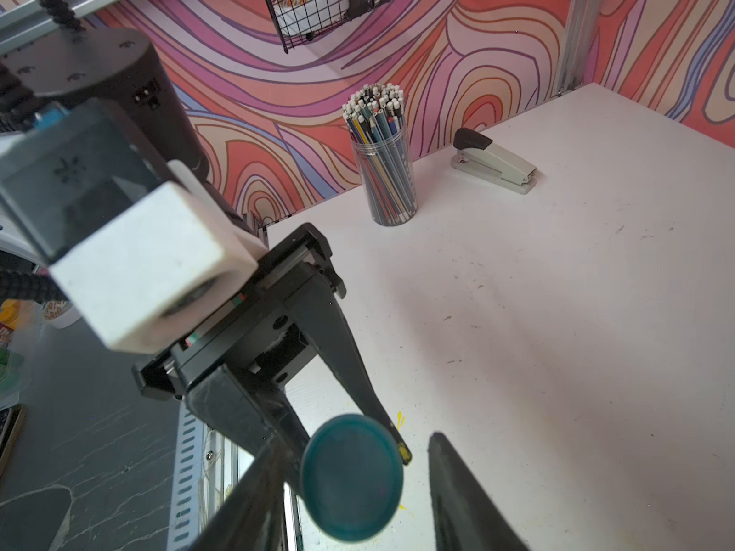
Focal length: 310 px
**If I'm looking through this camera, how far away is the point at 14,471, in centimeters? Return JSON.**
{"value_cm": 43.4}

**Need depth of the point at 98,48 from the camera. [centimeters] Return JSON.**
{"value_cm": 12.9}

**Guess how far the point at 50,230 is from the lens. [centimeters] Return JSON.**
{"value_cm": 5.9}

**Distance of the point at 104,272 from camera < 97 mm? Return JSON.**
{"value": true}

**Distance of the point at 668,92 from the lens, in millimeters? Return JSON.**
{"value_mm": 509}

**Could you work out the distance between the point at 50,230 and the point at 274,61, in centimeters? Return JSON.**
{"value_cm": 56.5}

